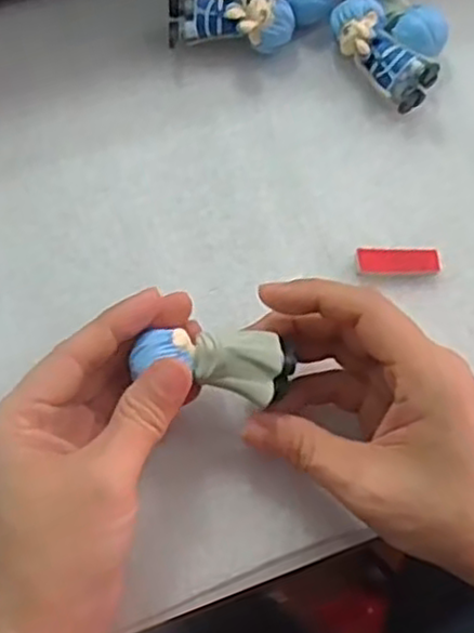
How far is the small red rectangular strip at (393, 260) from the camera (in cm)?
35.6
